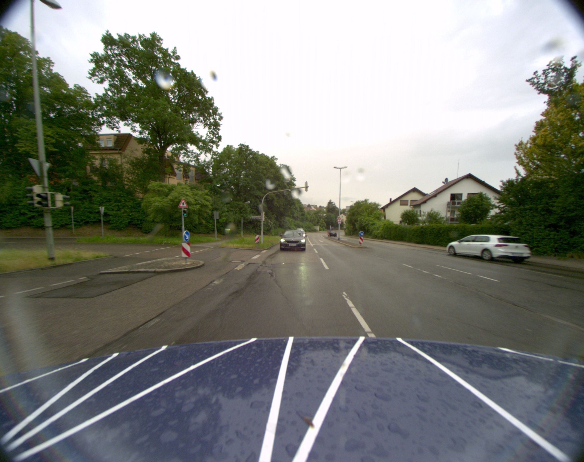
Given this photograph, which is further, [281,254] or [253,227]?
[253,227]

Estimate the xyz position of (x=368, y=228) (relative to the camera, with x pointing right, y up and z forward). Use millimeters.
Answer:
(16942, 563, 46619)

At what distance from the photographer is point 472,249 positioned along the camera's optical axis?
1255 cm

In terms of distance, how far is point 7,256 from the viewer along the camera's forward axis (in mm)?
8711

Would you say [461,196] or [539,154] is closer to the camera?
[539,154]

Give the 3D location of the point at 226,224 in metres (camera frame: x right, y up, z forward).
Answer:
(-10.28, 0.99, 32.61)

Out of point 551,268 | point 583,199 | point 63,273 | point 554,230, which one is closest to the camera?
point 63,273

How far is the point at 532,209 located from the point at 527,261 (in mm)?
5656

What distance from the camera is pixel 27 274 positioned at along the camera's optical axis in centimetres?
733

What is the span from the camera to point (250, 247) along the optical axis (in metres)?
15.7

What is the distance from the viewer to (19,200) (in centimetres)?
1883

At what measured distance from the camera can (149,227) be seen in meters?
25.3

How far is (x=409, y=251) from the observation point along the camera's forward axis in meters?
16.8

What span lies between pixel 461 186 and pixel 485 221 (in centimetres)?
1292

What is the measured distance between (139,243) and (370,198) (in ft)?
171

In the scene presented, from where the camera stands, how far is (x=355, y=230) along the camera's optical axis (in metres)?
61.0

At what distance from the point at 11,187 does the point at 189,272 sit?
77.4 ft

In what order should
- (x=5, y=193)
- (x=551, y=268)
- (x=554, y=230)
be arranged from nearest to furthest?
1. (x=551, y=268)
2. (x=554, y=230)
3. (x=5, y=193)

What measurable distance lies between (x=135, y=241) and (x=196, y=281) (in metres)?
13.8

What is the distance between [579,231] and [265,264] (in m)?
16.6

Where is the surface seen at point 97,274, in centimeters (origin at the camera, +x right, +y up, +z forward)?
(-710, -157, 765)

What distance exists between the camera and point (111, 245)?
51.3 ft

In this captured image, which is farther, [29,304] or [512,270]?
[512,270]
